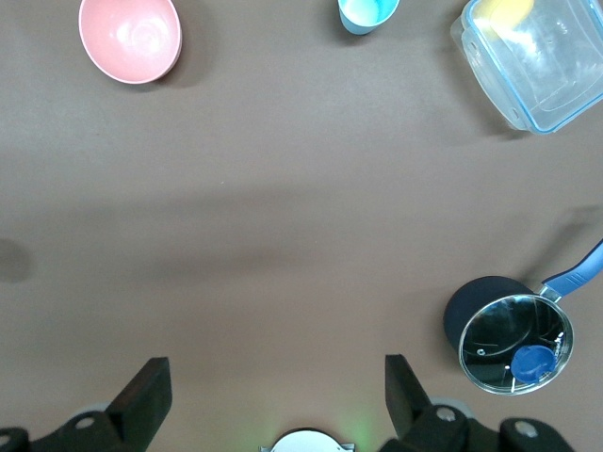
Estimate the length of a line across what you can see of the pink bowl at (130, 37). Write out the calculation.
Physical span ~ 13.0 cm
Opposite edges: (82, 41), (181, 41)
Span in the image = 181 - 82 = 99 px
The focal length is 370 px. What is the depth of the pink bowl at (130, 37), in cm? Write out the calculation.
Depth = focal length * physical span / span in the image = 370 * 13.0 / 99 = 48.6 cm
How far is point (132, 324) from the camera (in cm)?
64.5
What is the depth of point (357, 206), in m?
0.583
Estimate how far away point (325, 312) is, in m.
0.630
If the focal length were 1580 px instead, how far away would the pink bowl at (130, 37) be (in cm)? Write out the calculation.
Depth = focal length * physical span / span in the image = 1580 * 13.0 / 99 = 207.5 cm
